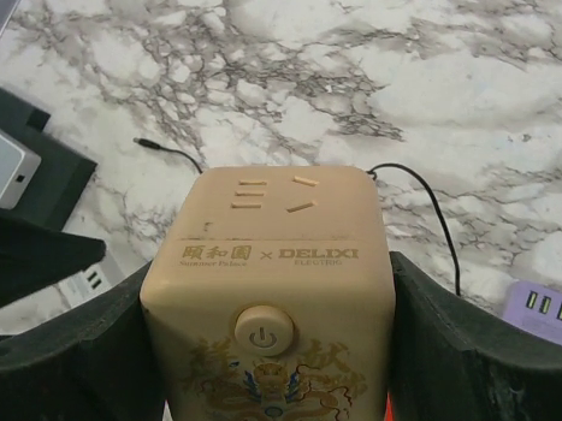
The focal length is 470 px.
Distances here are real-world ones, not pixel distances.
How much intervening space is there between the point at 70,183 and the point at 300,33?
294mm

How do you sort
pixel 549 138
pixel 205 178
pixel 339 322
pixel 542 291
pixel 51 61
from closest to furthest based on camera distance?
pixel 339 322 → pixel 205 178 → pixel 542 291 → pixel 549 138 → pixel 51 61

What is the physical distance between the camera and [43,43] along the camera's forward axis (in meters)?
0.606

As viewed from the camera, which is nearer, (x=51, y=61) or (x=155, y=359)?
(x=155, y=359)

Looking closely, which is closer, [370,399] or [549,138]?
[370,399]

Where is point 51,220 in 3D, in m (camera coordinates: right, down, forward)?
(-0.249, 0.011, 0.522)

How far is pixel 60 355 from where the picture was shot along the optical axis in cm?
7.4

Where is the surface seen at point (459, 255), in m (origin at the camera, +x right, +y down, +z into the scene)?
(0.150, 0.038, 0.391)

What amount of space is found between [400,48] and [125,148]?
1.022ft

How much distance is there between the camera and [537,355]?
6.5cm

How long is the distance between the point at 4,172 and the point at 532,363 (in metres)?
0.573

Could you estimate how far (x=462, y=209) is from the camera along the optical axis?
0.397 meters

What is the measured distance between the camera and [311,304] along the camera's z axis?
0.101 metres

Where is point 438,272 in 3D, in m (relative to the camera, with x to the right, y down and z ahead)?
(0.134, 0.053, 0.395)

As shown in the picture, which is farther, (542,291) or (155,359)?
(542,291)

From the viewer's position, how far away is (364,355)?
107 mm

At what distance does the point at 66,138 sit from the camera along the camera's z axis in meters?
0.563

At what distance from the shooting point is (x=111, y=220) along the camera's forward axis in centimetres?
51.9

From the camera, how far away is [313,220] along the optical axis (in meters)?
0.118

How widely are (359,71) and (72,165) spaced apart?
320 millimetres

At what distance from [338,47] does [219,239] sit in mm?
396

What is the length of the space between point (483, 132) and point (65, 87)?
1.573ft

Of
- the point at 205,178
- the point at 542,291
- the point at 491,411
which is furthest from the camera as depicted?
the point at 542,291
